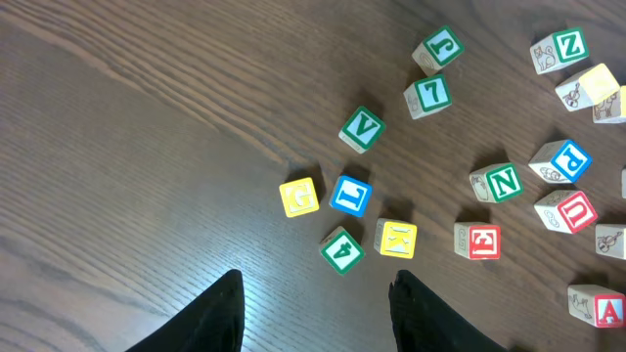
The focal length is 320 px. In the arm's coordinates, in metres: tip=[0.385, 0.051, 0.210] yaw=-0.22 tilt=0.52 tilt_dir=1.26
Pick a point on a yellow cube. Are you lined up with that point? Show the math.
Yellow cube: pixel (298, 196)
Where the gripper would land: (302, 223)
Error right in the image ≈ -0.004 m
Error up in the image ≈ 0.027 m
Image right, in the arm's axes = (cos(yaw), sin(yaw)) = (cos(-0.22), sin(-0.22)) = (0.976, -0.218)
Image up, in the arm's axes = (-sin(yaw), cos(yaw)) = (0.218, 0.976)
Move = error right · image right + error up · image up = -0.004 · (0.976, -0.218) + 0.027 · (0.218, 0.976) = (0.002, 0.027) m
Target = tip + move = (0.385, 0.051) + (0.002, 0.027) = (0.387, 0.078) m
Distance to move = √(0.002² + 0.027²) = 0.027 m
Lined up (within 0.02 m)? 0.027 ≥ 0.02, so no
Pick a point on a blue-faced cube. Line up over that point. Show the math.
Blue-faced cube: pixel (561, 161)
Where the gripper would land: (302, 223)
Error right in the image ≈ 0.238 m
Error up in the image ≈ 0.059 m
Image right, in the arm's axes = (cos(yaw), sin(yaw)) = (cos(-0.22), sin(-0.22)) = (0.976, -0.218)
Image up, in the arm's axes = (-sin(yaw), cos(yaw)) = (0.218, 0.976)
Move = error right · image right + error up · image up = 0.238 · (0.976, -0.218) + 0.059 · (0.218, 0.976) = (0.245, 0.006) m
Target = tip + move = (0.385, 0.051) + (0.245, 0.006) = (0.630, 0.057) m
Distance to move = √(0.245² + 0.006²) = 0.245 m
Lined up before moving (within 0.02 m)? 0.245 ≥ 0.02, so no
